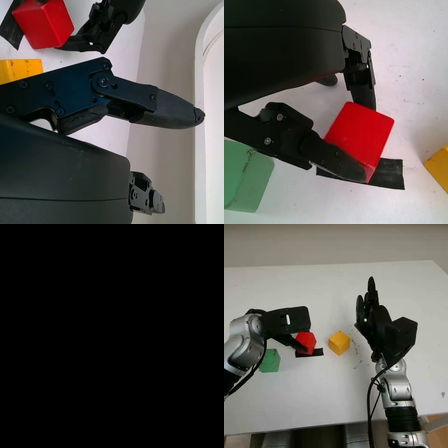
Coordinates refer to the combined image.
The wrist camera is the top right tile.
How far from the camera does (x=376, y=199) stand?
18.6 cm

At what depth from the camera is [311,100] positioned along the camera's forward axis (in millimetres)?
229

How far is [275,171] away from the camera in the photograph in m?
0.193

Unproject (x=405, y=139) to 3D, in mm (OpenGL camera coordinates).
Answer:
(80, -31, -214)

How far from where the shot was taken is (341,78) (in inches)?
9.75

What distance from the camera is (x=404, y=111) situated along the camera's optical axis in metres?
0.228

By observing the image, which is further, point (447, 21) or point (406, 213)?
point (447, 21)

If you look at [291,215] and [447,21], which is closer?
[291,215]

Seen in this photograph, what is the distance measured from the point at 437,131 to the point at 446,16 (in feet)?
0.660

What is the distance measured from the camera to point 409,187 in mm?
192

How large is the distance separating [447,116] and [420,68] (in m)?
0.073

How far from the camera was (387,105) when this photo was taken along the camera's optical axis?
0.757ft

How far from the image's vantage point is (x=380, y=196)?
0.613 feet

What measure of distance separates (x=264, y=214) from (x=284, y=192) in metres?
0.026

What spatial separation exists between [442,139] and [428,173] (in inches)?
1.74

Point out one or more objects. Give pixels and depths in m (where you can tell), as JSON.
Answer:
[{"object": "red block", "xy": [359, 133]}, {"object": "black tape", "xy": [387, 172], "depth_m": 0.198}]

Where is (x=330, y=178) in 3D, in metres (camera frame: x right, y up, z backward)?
(-0.005, -0.070, -0.192)
